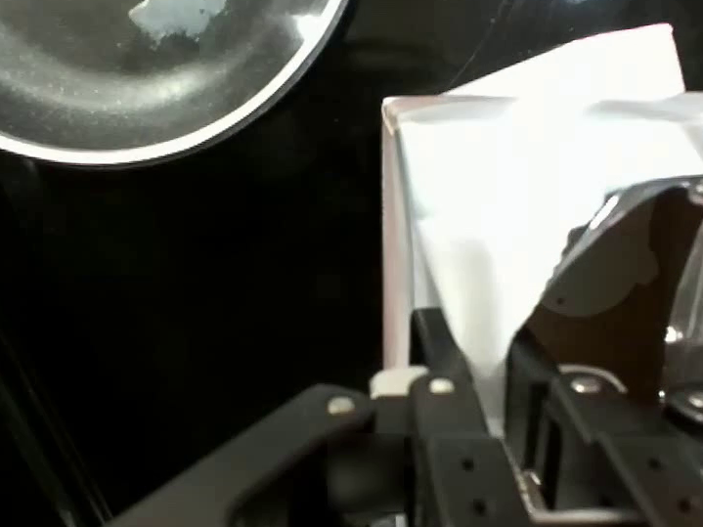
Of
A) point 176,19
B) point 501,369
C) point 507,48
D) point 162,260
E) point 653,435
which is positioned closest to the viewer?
point 653,435

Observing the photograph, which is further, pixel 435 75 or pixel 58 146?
pixel 435 75

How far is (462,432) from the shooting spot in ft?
0.35

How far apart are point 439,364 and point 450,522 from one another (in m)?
0.06

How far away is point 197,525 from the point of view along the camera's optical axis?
90 millimetres

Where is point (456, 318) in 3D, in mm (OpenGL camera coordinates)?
(23, -12, -159)

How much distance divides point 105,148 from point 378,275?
17.7cm

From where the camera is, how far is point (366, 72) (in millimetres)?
419

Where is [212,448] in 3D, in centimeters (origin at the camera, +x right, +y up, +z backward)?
(-9.3, -12.4, -47.6)

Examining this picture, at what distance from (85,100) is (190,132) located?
0.07 meters

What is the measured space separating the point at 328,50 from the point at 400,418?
0.33m

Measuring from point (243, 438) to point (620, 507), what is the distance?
5.5 centimetres

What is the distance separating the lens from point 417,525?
0.11 metres

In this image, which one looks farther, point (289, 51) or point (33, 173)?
point (33, 173)

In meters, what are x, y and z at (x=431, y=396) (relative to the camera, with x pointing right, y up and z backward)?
(0.014, -0.023, -0.124)

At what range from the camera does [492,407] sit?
155mm

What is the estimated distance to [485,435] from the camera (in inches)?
4.17

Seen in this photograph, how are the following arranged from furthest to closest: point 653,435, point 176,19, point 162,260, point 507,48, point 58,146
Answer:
point 162,260 > point 507,48 > point 58,146 > point 176,19 > point 653,435

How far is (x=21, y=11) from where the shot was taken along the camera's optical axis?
0.39 m

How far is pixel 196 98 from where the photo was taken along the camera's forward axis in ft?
1.27

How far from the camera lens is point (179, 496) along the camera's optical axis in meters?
0.10

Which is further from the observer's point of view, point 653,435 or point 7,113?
point 7,113

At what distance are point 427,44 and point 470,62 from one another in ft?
0.09
